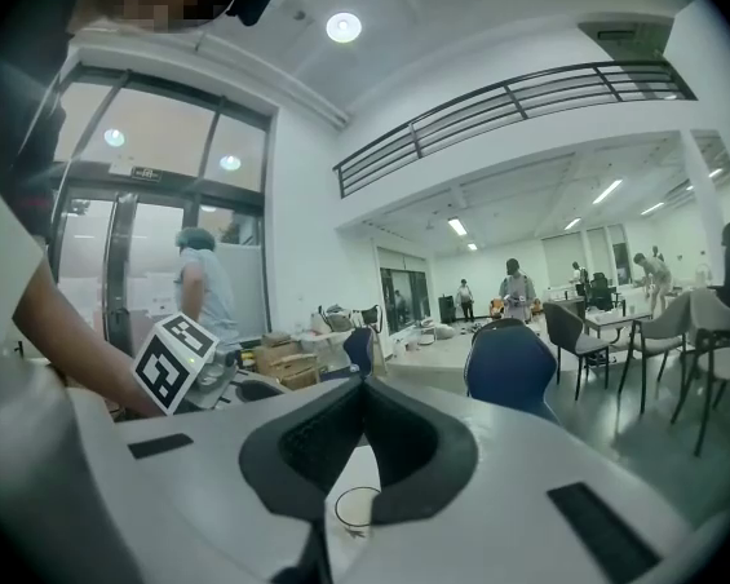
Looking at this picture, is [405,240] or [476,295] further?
[476,295]

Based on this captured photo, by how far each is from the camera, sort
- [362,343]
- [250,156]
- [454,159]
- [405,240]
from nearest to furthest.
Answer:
[362,343]
[454,159]
[250,156]
[405,240]

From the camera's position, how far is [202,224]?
2132mm

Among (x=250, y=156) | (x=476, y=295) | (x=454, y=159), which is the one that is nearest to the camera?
(x=454, y=159)

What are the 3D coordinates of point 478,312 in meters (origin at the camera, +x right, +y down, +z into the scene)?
(4.755, 0.890, 7.562)

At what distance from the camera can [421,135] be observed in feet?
8.735

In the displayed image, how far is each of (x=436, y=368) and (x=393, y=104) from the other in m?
5.271

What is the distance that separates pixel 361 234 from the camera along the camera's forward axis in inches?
167.50

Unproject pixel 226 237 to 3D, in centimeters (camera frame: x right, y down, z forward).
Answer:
(-202.9, -77.9, 242.7)

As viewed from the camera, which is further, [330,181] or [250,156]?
[330,181]

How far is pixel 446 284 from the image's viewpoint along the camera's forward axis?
323.35 inches

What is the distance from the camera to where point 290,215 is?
2.897 m

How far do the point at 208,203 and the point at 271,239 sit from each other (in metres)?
1.104

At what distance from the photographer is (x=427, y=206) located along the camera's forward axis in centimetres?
365.7

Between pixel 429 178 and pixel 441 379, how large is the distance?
331.7cm

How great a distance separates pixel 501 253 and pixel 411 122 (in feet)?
20.940

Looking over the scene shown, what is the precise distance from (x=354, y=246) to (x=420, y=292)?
13.698 feet

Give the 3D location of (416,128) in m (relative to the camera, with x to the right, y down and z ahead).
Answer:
(0.923, -2.828, 2.694)

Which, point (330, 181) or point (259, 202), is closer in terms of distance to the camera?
point (259, 202)

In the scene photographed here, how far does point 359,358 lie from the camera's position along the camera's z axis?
2020 millimetres

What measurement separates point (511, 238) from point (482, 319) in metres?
3.398

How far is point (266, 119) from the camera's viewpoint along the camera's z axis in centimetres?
286.5

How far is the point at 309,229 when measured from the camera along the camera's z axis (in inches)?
125.12
